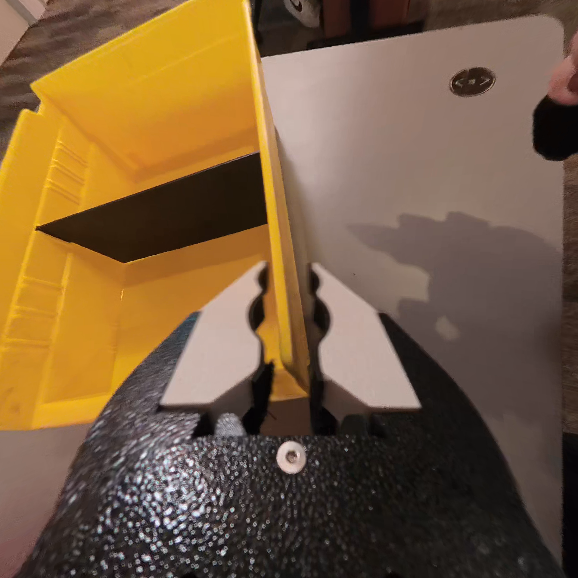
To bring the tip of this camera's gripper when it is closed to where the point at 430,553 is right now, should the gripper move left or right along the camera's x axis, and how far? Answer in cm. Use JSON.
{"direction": "right", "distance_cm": 2.2}

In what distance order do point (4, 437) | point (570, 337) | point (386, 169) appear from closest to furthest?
point (386, 169) < point (4, 437) < point (570, 337)

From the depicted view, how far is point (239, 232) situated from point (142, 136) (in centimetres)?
16.2

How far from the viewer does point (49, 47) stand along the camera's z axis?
7.644 feet

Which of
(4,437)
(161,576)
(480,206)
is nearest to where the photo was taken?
(161,576)

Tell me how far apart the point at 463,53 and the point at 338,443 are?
0.350 m

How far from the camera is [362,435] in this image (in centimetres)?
5.6

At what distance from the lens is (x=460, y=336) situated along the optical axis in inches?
6.43

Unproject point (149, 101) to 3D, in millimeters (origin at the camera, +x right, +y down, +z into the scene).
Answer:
(-136, -183, 237)

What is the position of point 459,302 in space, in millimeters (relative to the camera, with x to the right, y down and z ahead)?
(119, 9, 170)

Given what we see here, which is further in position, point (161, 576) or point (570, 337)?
point (570, 337)

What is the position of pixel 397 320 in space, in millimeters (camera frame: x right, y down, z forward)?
(79, 23, 177)

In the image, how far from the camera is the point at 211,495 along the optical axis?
44 millimetres

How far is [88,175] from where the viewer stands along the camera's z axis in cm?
24.6

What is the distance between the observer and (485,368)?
0.154m

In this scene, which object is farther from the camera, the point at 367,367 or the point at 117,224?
the point at 117,224

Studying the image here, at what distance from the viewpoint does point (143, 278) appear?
0.821 ft

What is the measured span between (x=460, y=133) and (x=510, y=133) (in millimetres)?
35

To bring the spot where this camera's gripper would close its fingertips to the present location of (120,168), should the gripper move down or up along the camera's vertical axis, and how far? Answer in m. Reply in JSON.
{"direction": "up", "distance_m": 0.125}

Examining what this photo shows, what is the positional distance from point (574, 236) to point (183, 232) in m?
1.101

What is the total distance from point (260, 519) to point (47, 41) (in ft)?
13.606

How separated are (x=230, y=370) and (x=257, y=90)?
15.6 cm

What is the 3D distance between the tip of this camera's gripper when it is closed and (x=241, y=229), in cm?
10.0

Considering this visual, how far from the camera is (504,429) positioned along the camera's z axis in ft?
0.469

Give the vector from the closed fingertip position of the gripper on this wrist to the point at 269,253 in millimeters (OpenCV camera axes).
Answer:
(-18, -17, 68)

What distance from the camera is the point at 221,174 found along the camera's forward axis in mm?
170

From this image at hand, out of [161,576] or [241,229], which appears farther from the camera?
[241,229]
